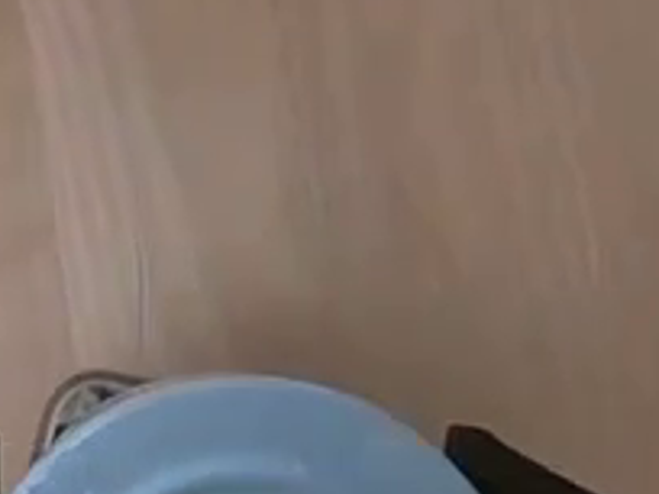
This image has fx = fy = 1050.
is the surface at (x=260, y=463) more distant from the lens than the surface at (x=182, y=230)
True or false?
false
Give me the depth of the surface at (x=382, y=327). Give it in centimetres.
about 18.8 cm
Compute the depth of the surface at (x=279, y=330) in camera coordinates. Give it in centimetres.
about 18.6 cm
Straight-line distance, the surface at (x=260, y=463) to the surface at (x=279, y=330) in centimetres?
about 10.7 cm
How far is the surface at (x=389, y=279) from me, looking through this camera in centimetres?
about 18.9 cm
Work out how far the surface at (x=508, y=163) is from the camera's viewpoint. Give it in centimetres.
about 19.3 cm
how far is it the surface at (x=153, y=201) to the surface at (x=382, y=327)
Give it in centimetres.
about 4.6 cm
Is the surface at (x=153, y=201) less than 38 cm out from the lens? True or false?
true
